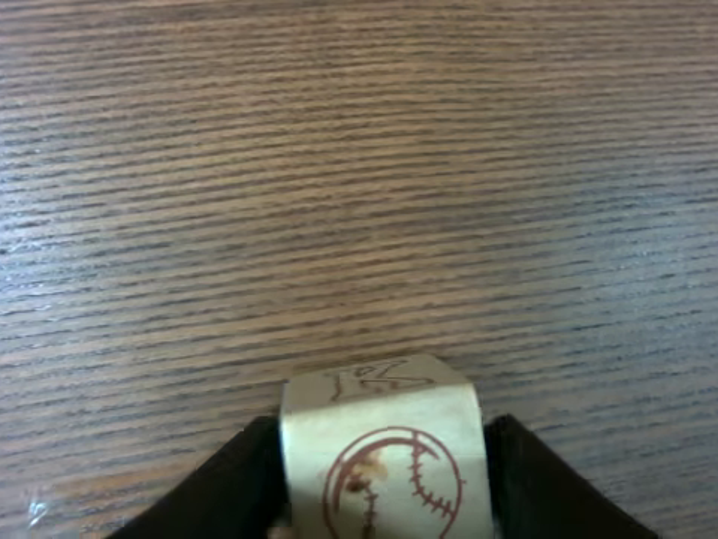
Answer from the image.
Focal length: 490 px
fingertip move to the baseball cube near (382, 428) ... Left: 0 millimeters / up: 17 millimeters / back: 14 millimeters
